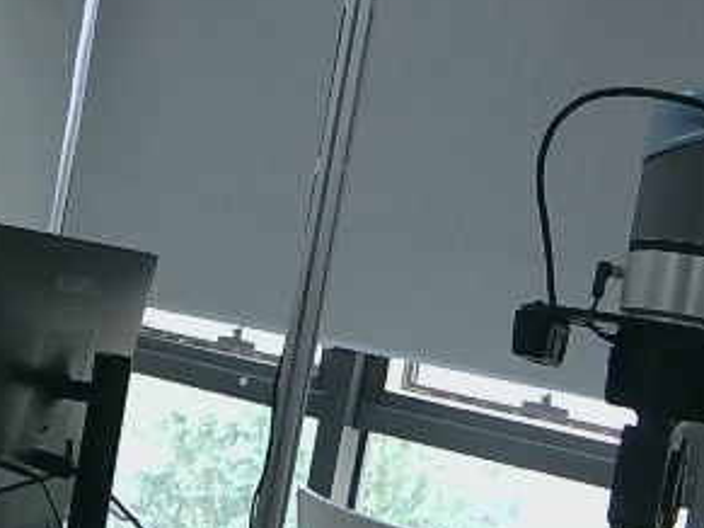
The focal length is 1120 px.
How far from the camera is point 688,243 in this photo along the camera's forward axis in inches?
27.95

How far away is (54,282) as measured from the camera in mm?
1111

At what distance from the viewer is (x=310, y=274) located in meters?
1.362

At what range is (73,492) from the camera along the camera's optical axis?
3.723 ft

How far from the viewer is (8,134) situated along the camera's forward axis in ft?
8.828

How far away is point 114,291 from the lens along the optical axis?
1.271m

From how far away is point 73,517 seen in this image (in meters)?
1.122

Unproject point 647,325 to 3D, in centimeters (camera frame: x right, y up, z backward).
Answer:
(17.6, -3.7, -70.6)

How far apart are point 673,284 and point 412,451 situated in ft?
7.094

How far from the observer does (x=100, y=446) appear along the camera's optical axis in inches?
44.57

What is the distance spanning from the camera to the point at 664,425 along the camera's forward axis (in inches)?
27.12

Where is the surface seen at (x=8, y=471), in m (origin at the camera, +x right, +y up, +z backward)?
(-0.344, -0.208, -1.101)

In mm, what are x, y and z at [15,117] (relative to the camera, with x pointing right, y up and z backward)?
(-831, 363, -2703)
